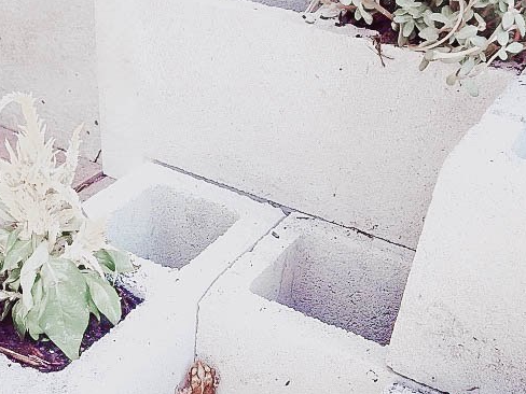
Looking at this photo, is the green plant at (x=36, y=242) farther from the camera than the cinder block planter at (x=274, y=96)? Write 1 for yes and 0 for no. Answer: 0
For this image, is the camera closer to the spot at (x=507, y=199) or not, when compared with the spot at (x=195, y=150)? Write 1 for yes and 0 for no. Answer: 1
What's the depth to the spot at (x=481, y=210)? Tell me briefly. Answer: The spot at (x=481, y=210) sits about 0.895 m away.
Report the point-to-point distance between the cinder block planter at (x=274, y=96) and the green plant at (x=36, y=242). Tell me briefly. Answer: About 0.297 m apart.
